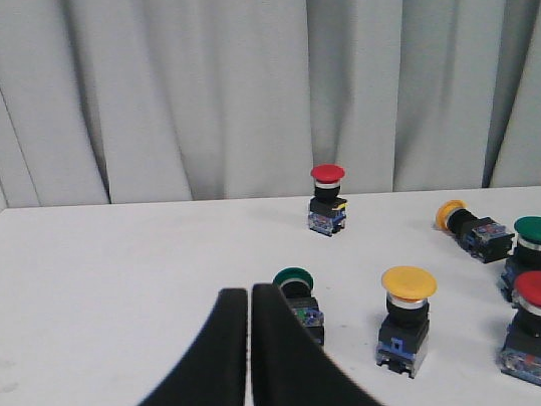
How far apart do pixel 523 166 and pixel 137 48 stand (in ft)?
1.702

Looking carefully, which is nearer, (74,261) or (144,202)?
(74,261)

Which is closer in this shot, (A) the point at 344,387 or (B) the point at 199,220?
(A) the point at 344,387

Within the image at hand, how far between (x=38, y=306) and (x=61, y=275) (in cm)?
5.2

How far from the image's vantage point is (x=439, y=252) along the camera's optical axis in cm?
53.2

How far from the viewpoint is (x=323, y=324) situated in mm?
393

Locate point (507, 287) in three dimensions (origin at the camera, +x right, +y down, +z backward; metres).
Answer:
(0.218, 0.078, -0.463)

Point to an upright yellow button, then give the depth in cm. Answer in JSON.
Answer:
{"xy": [404, 318], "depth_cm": 36.1}

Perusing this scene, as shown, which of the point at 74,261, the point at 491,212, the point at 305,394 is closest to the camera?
the point at 305,394

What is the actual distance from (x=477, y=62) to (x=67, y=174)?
0.542 m

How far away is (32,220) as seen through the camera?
0.651m

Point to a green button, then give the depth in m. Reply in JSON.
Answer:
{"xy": [297, 294], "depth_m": 0.430}

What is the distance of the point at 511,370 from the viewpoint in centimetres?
37.5

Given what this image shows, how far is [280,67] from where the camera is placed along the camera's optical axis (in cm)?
59.3

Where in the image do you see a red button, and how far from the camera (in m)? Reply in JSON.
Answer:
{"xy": [540, 325], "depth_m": 0.364}

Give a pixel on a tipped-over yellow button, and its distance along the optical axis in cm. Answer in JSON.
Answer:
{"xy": [472, 229], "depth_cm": 51.7}

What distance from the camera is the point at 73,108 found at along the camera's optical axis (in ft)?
2.054

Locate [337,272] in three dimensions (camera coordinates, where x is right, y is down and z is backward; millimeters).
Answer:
(69, 71, -507)

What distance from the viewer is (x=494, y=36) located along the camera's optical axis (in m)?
0.577

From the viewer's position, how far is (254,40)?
1.905 feet

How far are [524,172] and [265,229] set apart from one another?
0.361 metres
